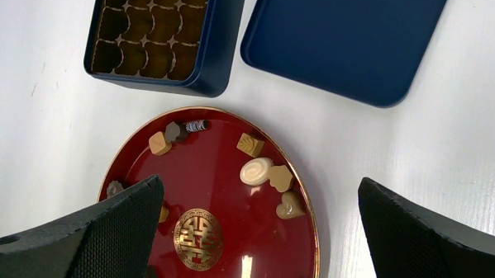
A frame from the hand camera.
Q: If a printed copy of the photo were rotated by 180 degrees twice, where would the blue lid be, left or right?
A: Right
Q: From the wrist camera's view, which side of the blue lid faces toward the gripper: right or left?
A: Left
